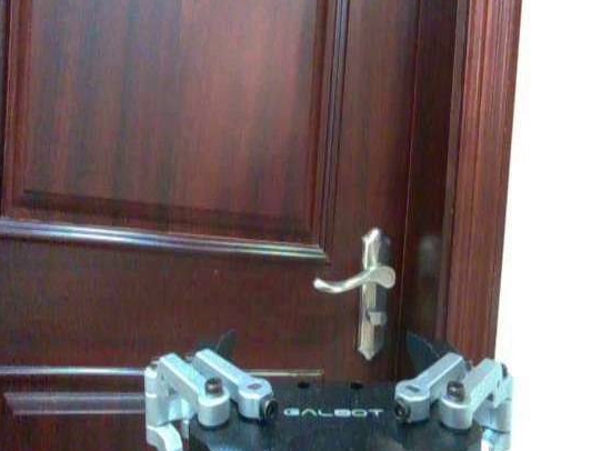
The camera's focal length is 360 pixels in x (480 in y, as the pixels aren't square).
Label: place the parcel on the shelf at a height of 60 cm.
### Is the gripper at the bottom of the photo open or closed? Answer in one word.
Open

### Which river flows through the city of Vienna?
The Danube flows through Vienna.

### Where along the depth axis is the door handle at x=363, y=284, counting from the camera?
52.9 centimeters

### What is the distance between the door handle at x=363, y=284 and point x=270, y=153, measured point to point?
19.7 centimeters

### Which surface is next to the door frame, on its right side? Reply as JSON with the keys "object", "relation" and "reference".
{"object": "white wall", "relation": "right of", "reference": "door frame"}

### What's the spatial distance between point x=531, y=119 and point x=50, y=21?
64.0 centimeters

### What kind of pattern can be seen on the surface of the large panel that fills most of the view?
It has a streaky wood-grain pattern running vertically.

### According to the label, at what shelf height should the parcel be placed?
At 60 cm

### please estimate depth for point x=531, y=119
47.7 centimeters

